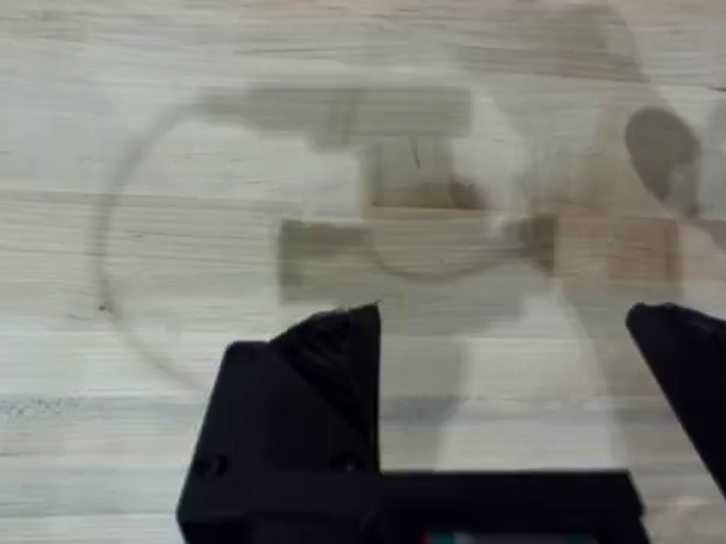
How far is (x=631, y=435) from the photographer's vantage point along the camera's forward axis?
1.388 ft

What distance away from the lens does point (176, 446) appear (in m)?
0.396

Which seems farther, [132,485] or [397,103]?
[132,485]

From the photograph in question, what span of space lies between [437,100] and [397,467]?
266 millimetres

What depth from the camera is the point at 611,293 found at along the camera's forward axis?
1.310ft

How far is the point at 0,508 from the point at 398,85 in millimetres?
404

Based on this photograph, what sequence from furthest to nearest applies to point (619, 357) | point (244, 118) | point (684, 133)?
point (619, 357) → point (684, 133) → point (244, 118)

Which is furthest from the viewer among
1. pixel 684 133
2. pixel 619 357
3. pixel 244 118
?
pixel 619 357

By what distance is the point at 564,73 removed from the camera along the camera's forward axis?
36.7cm

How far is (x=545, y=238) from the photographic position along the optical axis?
388mm

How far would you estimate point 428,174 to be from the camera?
37.3 cm

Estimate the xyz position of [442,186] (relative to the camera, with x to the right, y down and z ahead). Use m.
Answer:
(0.055, -0.058, 0.375)

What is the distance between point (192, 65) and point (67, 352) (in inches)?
8.19

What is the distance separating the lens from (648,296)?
402 millimetres

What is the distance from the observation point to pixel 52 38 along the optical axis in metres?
0.341

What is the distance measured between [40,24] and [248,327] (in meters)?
0.225

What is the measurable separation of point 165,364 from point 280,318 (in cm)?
8.5

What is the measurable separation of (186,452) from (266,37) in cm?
28.9

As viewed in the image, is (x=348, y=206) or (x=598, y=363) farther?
(x=598, y=363)

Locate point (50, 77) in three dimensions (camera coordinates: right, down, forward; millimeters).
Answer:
(-192, -119, 346)

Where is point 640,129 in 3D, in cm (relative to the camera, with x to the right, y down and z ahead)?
(19.3, -9.9, 37.8)

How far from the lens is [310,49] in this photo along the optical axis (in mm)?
353

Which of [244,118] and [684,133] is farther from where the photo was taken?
[684,133]
